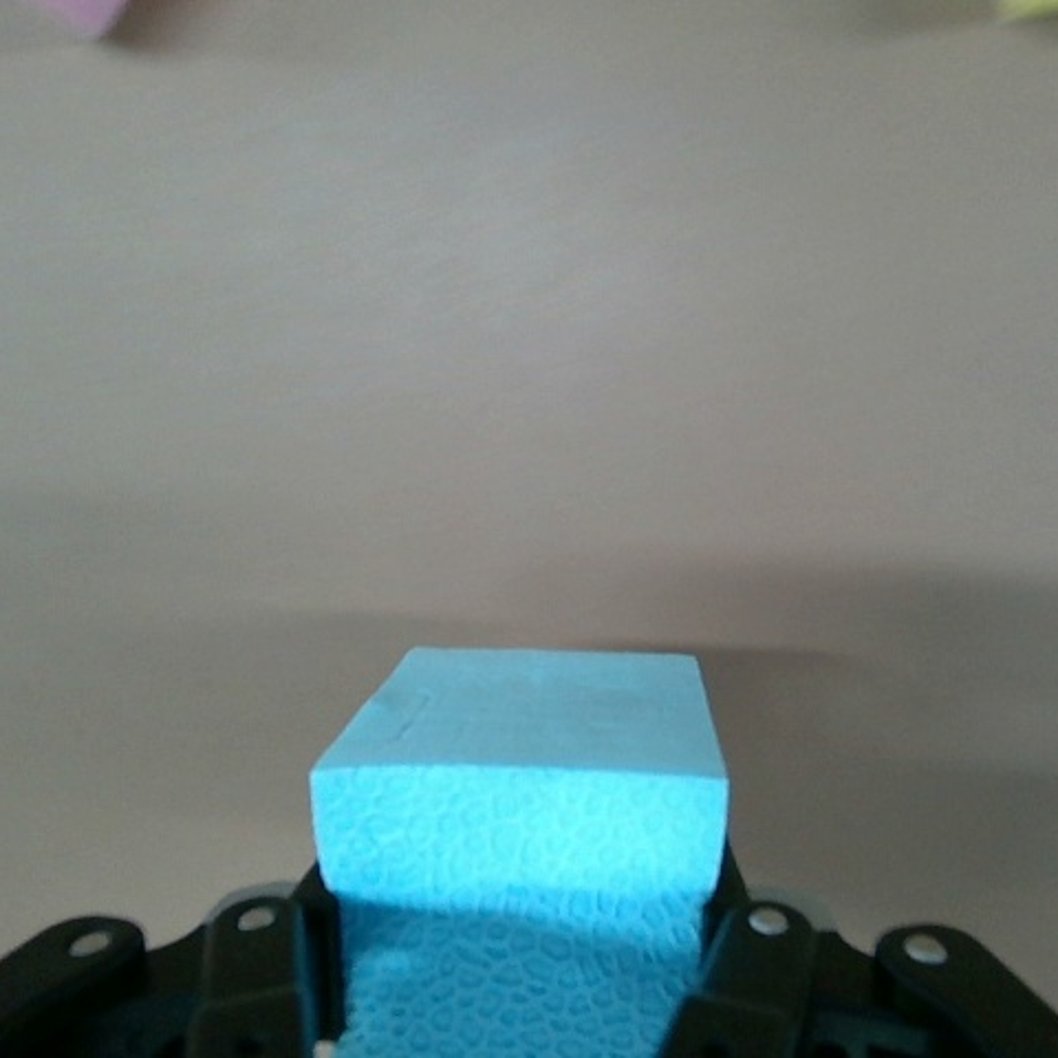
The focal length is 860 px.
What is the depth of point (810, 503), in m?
0.25
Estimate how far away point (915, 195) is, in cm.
23.2
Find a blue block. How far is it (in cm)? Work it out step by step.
Location: (521, 803)
Edges: (318, 853), (721, 853)
Apparent span = 721 - 318 = 403 px
Actual span ≈ 5.7 cm
Distance = focal length · actual span / apparent span = 860 · 5.7 / 403 = 12.2 cm
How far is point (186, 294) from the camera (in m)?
0.26
